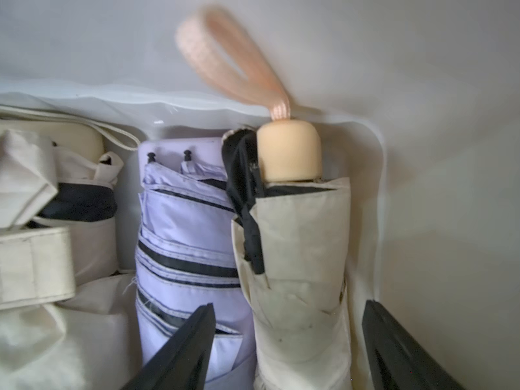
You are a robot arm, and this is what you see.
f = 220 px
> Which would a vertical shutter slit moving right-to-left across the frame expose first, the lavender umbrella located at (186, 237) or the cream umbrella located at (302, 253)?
The cream umbrella.
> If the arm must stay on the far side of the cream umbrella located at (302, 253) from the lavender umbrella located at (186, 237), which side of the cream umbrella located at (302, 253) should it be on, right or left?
Right.
